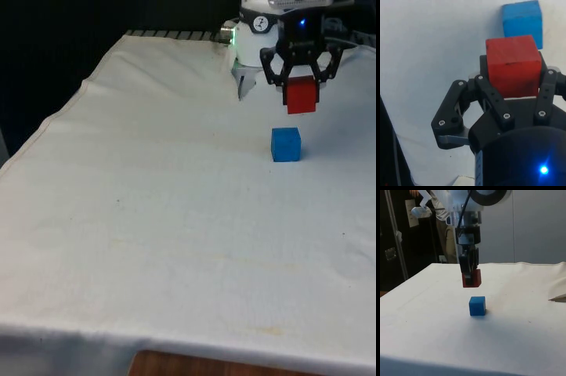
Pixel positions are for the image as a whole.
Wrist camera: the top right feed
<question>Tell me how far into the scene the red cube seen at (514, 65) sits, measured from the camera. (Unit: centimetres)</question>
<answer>18.6</answer>
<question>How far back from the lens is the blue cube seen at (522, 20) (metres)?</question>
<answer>0.296</answer>
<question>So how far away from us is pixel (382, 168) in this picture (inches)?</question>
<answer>39.7</answer>
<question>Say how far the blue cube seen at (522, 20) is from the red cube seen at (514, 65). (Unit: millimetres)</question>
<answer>133</answer>
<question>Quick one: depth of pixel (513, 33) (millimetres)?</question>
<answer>309</answer>
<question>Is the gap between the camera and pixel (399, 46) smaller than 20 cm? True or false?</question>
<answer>false</answer>
